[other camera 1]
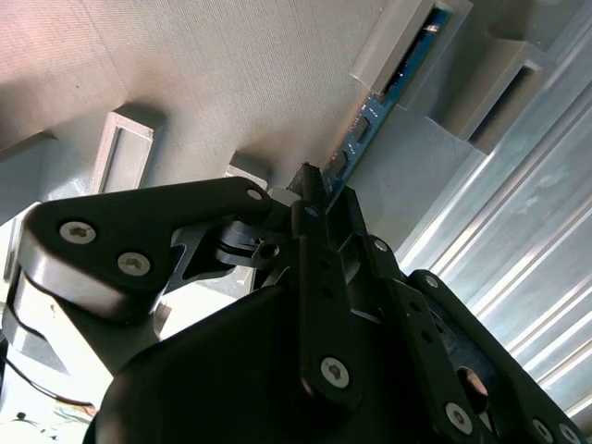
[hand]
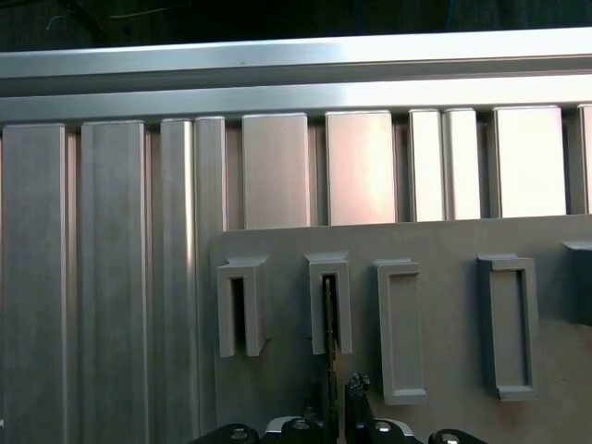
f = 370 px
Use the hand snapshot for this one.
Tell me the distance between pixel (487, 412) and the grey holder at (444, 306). 0.052m
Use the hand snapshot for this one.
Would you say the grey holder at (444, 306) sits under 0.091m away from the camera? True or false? False
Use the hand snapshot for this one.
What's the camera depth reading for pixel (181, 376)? 0.171m
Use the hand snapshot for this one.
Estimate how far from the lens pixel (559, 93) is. 0.170m
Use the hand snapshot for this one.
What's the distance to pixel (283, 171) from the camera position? 0.170m
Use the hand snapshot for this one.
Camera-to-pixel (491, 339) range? 0.156m
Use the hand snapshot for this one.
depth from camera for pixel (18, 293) 0.171m
